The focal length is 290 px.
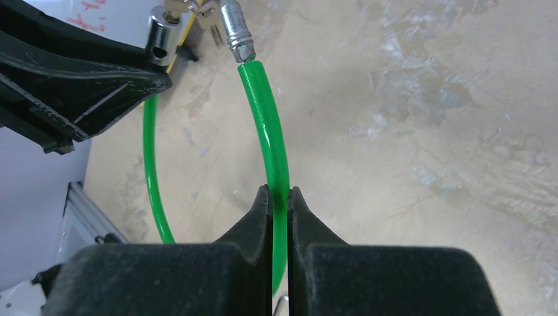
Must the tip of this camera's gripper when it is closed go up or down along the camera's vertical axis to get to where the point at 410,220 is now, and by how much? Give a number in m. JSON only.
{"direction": "down", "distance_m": 0.042}

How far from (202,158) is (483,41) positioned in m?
0.368

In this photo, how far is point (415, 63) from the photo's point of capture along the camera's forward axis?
10.85 inches

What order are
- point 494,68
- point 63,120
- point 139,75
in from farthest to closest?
point 494,68 → point 139,75 → point 63,120

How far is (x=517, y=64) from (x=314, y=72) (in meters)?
0.188

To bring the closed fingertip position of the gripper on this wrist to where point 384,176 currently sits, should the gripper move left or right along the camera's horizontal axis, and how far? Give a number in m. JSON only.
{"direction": "right", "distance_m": 0.105}

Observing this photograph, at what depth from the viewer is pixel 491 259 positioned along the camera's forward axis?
0.250m

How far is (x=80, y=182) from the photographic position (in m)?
0.677

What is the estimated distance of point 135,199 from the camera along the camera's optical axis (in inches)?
21.29

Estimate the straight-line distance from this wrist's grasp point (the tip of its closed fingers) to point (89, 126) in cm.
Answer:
17.1

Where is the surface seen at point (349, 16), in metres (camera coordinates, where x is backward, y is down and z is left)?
(-0.308, -0.159, -0.070)

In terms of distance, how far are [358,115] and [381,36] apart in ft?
0.271

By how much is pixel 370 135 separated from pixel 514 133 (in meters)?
0.121

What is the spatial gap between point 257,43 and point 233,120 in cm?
10.7

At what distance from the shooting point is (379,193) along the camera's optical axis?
29.9cm

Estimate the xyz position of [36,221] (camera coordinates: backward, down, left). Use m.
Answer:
(-0.653, 0.136, 0.574)

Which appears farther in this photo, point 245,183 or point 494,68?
point 245,183

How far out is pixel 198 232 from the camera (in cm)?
44.9

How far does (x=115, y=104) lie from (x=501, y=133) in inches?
12.67

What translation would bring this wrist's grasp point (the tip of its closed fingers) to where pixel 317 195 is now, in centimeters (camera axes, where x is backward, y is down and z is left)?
(-18.7, 2.4, -4.1)

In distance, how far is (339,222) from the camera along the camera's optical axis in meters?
0.323

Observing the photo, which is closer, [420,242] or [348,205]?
[420,242]

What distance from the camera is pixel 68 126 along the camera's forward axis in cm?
20.5

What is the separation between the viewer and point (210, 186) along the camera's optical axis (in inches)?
16.92

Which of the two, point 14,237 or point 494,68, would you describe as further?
point 14,237

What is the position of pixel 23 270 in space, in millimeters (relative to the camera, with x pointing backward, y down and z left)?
(-684, 262, 631)

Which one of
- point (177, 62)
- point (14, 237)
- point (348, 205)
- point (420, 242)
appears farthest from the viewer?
point (14, 237)
